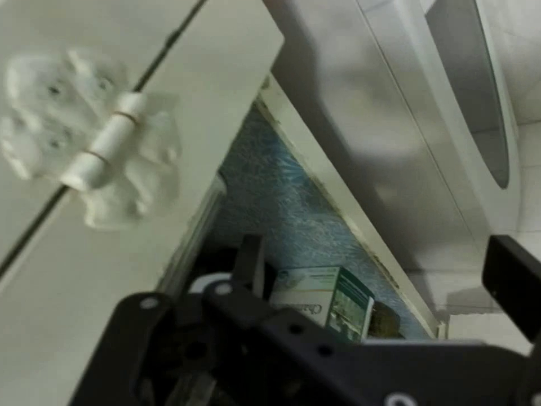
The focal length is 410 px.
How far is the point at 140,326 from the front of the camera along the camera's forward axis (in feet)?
0.330

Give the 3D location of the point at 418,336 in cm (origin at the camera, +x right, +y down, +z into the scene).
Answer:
(18.2, 16.4, 49.6)

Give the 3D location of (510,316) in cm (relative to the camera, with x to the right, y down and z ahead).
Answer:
(8.2, 3.9, 13.7)

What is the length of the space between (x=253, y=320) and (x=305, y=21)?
0.259 m

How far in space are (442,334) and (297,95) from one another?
0.328 metres

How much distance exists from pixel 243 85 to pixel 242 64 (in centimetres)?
1.0

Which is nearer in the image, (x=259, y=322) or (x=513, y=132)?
(x=259, y=322)

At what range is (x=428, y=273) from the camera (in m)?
0.566

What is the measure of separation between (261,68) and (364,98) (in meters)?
0.148

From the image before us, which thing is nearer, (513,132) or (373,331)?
(373,331)

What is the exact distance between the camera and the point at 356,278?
0.404m

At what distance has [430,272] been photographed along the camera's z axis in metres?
0.560

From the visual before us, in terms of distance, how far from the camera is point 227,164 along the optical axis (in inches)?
12.06

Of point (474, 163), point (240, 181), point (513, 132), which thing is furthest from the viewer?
point (513, 132)

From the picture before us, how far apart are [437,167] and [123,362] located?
1.150ft

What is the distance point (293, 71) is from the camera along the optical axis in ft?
1.128

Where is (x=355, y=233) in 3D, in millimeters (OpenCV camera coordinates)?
(70, 25, 336)

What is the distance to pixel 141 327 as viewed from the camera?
100 millimetres

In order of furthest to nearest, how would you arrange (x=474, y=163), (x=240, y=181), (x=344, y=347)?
1. (x=474, y=163)
2. (x=240, y=181)
3. (x=344, y=347)

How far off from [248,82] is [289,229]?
17.4cm

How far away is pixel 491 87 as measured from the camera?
504 millimetres

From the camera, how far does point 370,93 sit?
0.334 m

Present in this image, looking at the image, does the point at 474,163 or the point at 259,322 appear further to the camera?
the point at 474,163
